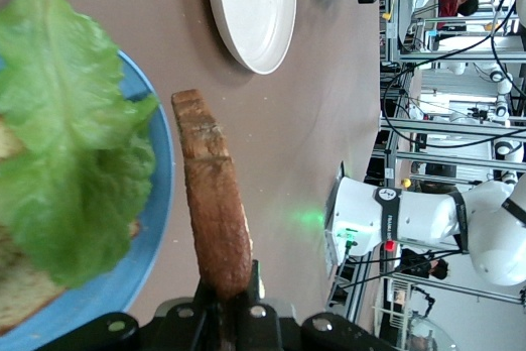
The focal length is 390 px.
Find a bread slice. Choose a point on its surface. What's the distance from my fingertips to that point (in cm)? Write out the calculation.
Where the fingertips would meet: pixel (230, 281), depth ~ 16.4 cm
Bread slice: pixel (219, 225), depth ~ 12.5 cm
Forward = object depth - fingertip depth = 12.5 - 16.4 = -3.9 cm
Right of the fingertips ~ -0.1 cm
Down from the fingertips ~ -3.3 cm
Total distance = sqrt(forward**2 + right**2 + down**2) = sqrt((-3.9)**2 + (-0.1)**2 + (-3.3)**2) = 5.1 cm
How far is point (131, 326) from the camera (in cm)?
11.0
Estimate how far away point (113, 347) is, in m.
0.10
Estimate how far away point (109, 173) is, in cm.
24.3
